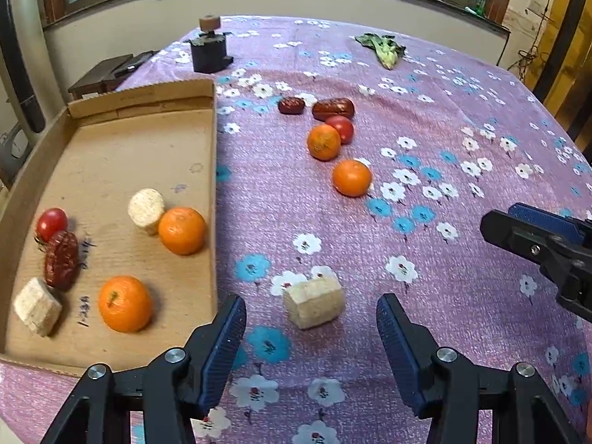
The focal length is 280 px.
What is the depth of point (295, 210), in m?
0.225
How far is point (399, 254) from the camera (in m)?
0.209
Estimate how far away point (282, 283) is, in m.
0.188
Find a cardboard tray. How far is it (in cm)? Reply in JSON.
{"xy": [141, 146], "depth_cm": 24.9}
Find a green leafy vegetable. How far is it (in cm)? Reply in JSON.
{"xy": [383, 48], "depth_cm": 45.3}
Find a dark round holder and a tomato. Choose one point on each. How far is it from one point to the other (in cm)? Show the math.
Dark round holder: pixel (208, 49), depth ~ 34.1 cm
Tomato: pixel (341, 128), depth ~ 26.8 cm
Difference across the image ~ 24.4 cm
Depth difference = 34.1 - 26.8 = 7.3 cm
Straight-line distance = sqrt(difference across the image**2 + depth difference**2) = sqrt(24.4**2 + 7.3**2) = 25.5 cm
